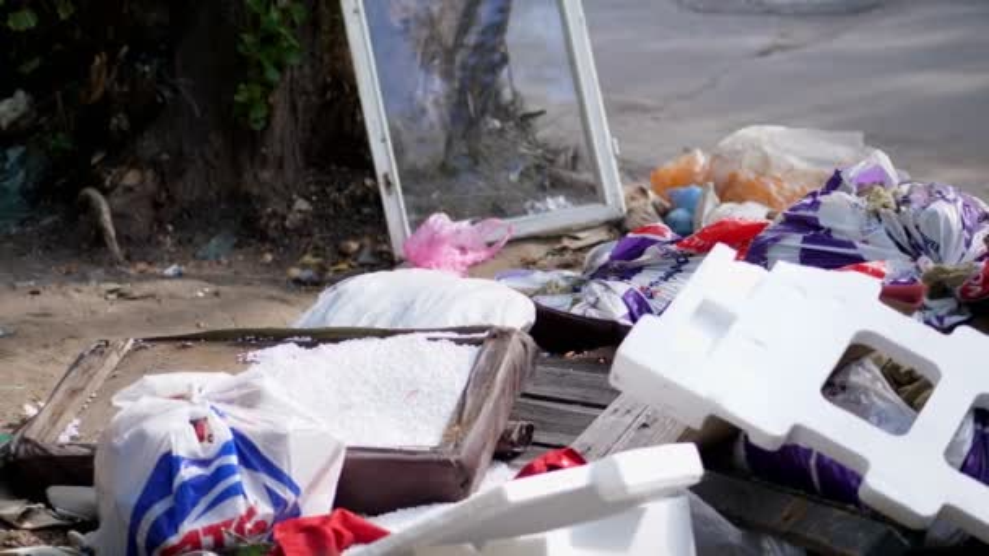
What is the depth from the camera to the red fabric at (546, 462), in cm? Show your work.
Opposite edges: (515, 476), (586, 461)
True size parallel to the image plane: about 13.8 cm
Size in pixels = sqrt((586 - 515)^2 + (476 - 461)^2) = 73 px
Focal length: about 1200 px
Distance from the camera = focal length * true size / size in pixels = 1200 * 13.8 / 73 = 226.8 cm
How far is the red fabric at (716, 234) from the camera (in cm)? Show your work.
Opposite edges: (676, 246), (769, 220)
True size parallel to the image plane: about 29.3 cm
Size in pixels = sqrt((769 - 676)^2 + (246 - 220)^2) = 97 px
Distance from the camera = focal length * true size / size in pixels = 1200 * 29.3 / 97 = 362.5 cm
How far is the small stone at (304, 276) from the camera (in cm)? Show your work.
Opposite edges: (288, 275), (321, 278)
True size parallel to the image plane: about 13.4 cm
Size in pixels = sqrt((321 - 288)^2 + (278 - 275)^2) = 33 px
Distance from the camera = focal length * true size / size in pixels = 1200 * 13.4 / 33 = 487.3 cm
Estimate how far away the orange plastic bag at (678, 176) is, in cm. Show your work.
Opposite edges: (649, 184), (707, 163)
True size parallel to the image plane: about 26.5 cm
Size in pixels = sqrt((707 - 649)^2 + (184 - 163)^2) = 62 px
Distance from the camera = focal length * true size / size in pixels = 1200 * 26.5 / 62 = 512.9 cm
